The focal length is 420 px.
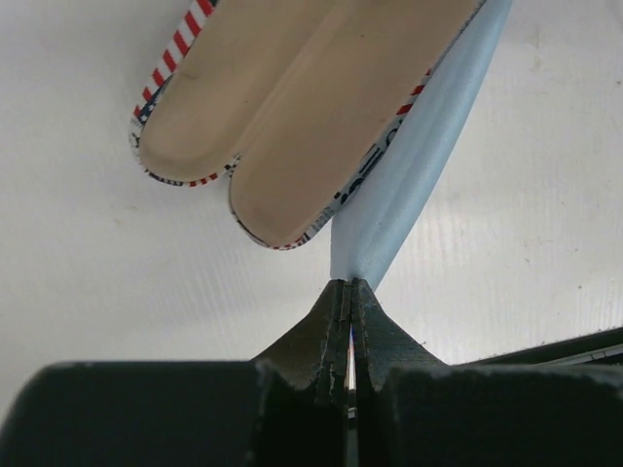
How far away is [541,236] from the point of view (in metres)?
0.252

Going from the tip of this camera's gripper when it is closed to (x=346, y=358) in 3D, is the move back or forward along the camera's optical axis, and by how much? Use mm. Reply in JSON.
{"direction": "back", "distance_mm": 65}

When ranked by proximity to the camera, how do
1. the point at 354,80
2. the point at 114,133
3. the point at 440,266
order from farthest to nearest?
the point at 440,266 > the point at 114,133 > the point at 354,80

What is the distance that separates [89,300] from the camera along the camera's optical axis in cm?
24.9

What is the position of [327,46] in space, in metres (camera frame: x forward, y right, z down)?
(0.204, 0.008, -0.090)

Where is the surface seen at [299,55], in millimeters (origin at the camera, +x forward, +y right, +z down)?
(206, -5, -86)

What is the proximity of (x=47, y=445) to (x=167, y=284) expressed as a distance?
0.226 metres

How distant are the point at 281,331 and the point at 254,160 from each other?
10.7 cm

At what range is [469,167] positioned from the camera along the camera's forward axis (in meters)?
0.237

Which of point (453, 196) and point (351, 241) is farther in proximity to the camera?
point (453, 196)

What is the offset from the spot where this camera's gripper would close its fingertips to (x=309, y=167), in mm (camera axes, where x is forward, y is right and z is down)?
(52, -15, -51)

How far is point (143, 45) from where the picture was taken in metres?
0.210

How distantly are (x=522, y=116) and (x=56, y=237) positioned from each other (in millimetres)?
263

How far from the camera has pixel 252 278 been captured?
250 mm

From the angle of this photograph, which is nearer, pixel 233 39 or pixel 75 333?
pixel 233 39

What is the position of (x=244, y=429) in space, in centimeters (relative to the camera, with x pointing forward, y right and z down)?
(3.1, -0.5, 1.4)

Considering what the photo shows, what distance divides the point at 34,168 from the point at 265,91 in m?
0.122

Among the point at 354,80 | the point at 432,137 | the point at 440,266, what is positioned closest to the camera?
the point at 432,137

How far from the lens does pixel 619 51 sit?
220mm

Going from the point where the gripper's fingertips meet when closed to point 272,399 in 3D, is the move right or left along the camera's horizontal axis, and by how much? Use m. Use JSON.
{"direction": "left", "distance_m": 0.017}

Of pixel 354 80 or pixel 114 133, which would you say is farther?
pixel 114 133

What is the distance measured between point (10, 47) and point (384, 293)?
0.225 m

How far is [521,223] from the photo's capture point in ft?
0.816

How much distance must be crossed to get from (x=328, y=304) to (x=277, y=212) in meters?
0.100

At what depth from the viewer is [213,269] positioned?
9.74 inches

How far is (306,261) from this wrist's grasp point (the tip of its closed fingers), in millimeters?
102

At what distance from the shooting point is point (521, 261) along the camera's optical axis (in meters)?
0.257
